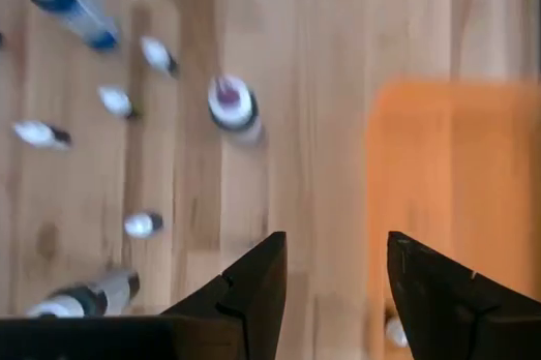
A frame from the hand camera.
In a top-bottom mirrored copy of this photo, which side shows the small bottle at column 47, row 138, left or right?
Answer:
left
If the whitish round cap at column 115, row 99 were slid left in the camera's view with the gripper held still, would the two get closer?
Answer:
no
